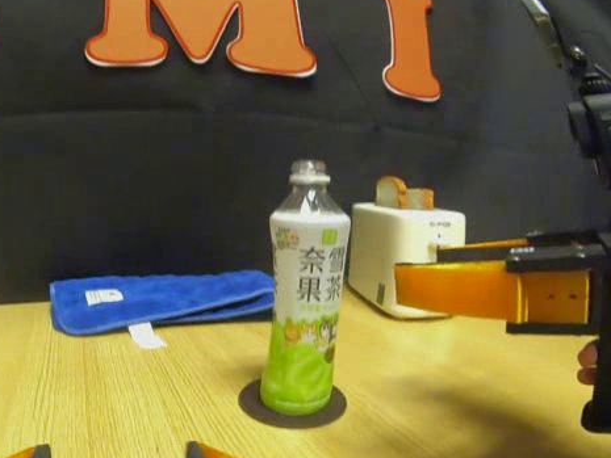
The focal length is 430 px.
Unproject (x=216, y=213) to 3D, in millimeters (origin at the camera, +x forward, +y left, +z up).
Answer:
(624, 134, 27)

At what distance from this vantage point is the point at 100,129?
20.19 inches

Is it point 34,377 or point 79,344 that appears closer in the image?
point 34,377

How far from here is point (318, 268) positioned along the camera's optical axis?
28.9 cm

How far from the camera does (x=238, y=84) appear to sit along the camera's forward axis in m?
0.61

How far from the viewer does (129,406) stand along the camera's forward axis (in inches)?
11.83

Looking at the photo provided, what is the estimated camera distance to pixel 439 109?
26.66 inches

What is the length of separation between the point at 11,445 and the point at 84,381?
0.13 meters

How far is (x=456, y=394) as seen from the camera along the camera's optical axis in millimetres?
360

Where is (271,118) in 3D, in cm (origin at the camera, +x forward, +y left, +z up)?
(64.5, 4.2, 19.4)

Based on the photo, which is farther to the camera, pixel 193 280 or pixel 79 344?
pixel 193 280

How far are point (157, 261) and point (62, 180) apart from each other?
0.20 meters

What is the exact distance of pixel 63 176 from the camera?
49.8cm

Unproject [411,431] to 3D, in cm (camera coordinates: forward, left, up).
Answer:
(29.6, -10.2, -16.8)

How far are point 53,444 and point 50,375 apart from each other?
13.2 centimetres

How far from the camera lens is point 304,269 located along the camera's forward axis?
0.945 ft

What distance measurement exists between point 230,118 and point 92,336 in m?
0.41

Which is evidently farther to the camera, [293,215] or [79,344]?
[79,344]

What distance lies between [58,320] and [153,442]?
0.29 m

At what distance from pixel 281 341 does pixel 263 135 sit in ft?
1.39

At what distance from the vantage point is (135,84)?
52.8cm

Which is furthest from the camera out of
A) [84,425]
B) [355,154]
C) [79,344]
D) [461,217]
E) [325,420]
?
[355,154]

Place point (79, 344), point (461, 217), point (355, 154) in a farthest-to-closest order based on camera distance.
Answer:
point (355, 154), point (461, 217), point (79, 344)
